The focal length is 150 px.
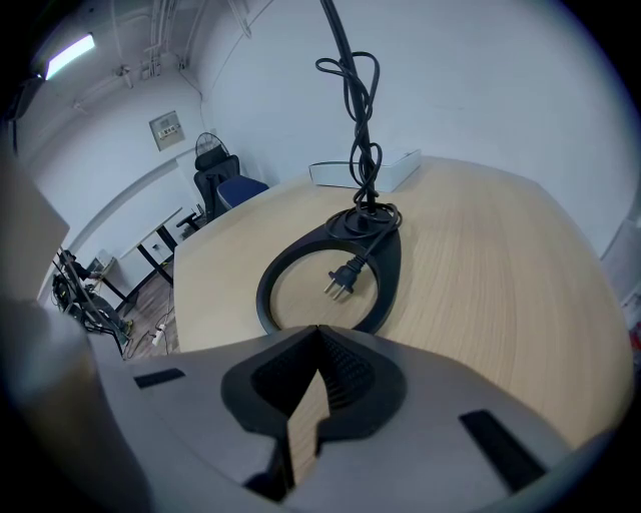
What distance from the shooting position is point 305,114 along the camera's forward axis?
82.5 cm

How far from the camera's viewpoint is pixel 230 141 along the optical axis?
165.7cm

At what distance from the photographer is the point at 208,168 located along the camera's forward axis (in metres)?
1.134

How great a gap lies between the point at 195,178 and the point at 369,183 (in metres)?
1.680

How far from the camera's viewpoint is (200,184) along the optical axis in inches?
42.36

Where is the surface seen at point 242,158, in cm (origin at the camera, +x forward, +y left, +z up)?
(171.9, 106.5, 129.7)

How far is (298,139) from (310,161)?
202 millimetres

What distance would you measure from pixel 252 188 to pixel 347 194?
3.011 feet

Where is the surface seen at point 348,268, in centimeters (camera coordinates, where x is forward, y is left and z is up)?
(14.3, -2.6, -1.3)

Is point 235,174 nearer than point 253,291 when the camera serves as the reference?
No

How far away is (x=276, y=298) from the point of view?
16.4 cm

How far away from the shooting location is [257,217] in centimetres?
36.0

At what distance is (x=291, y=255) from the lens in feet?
0.645

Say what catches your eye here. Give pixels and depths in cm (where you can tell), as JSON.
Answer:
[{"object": "plug", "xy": [345, 278], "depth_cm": 14.0}, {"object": "cord", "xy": [361, 111]}]

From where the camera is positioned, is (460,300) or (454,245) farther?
(454,245)

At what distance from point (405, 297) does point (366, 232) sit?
8.4 cm

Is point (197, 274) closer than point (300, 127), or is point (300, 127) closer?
point (197, 274)

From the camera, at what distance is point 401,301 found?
0.129 metres
